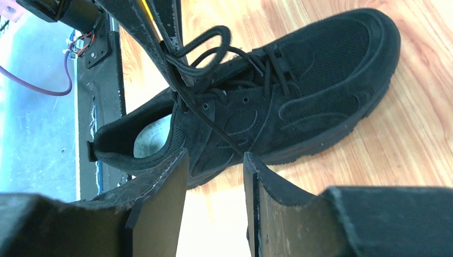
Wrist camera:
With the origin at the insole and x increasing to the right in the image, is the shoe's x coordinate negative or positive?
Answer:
positive
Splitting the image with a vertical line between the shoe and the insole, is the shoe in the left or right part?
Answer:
right
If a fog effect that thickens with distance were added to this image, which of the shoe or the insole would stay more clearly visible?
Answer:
the shoe
